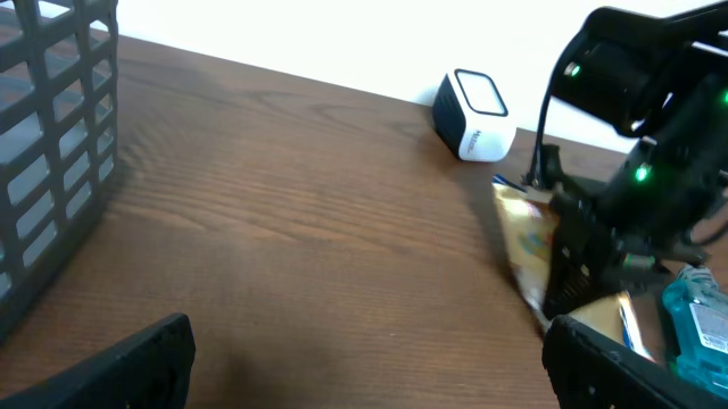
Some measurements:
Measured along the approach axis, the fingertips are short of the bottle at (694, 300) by 0.20 m.
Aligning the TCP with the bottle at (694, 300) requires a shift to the right.
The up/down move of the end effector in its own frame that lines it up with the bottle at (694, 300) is 0.16 m down.
